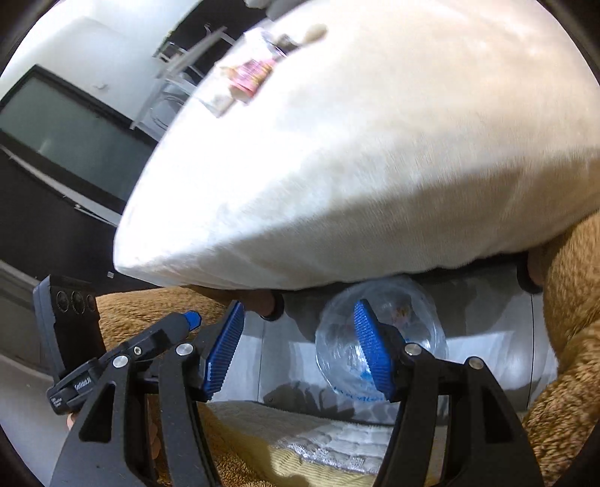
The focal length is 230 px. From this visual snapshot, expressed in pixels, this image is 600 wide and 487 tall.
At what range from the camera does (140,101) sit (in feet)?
4.115

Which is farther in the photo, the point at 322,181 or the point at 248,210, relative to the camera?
the point at 248,210

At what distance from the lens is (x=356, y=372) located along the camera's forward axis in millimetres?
464

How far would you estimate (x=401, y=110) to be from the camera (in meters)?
0.115

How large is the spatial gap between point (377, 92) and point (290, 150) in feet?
0.264

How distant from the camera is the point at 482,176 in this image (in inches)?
3.92

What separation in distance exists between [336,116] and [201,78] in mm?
2351

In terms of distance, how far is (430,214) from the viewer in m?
0.137

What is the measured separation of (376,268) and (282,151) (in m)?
0.149

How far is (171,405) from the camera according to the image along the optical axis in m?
0.048

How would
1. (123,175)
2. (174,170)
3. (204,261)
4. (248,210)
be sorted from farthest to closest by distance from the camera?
(123,175) → (174,170) → (204,261) → (248,210)

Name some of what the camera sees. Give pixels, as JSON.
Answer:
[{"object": "yellow quilted cloth", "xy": [288, 464]}, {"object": "dark TV screen", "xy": [71, 127]}]

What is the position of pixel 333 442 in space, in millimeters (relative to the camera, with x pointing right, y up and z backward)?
(63, -333, -286)

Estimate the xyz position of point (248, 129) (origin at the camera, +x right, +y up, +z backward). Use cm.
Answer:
(-4.8, 11.8, -20.5)

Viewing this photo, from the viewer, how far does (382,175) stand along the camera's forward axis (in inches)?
5.15

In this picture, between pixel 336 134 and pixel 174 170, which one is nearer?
pixel 336 134

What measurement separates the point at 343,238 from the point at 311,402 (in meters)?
0.569

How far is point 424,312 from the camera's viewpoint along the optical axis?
345 mm
